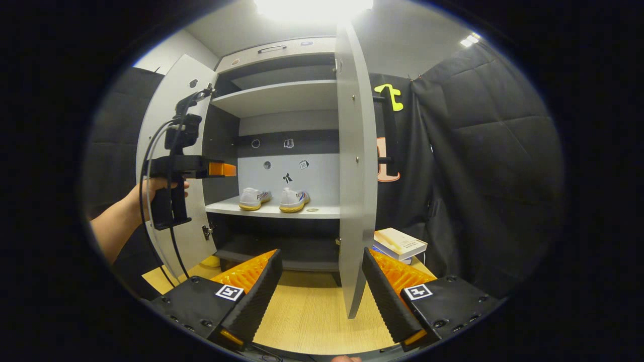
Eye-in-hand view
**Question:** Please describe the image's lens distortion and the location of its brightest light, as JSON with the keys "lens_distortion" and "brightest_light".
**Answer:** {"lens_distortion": "fisheye", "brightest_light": "top of the image"}

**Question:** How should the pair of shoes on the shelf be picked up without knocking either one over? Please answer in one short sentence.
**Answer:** Each shoe should be grasped gently by its sides and lifted straight up, clear of the shelf.

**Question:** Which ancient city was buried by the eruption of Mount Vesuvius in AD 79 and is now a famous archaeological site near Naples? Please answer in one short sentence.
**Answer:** The city was Pompeii.

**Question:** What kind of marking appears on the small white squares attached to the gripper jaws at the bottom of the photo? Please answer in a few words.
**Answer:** Black-and-white square marker patterns

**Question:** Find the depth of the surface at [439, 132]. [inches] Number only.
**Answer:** 29.2

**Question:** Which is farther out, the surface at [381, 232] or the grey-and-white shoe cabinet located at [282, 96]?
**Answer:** surface at [381, 232]

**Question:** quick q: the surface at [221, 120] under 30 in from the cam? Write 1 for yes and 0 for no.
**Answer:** 1

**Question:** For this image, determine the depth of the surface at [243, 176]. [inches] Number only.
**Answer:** 27.6

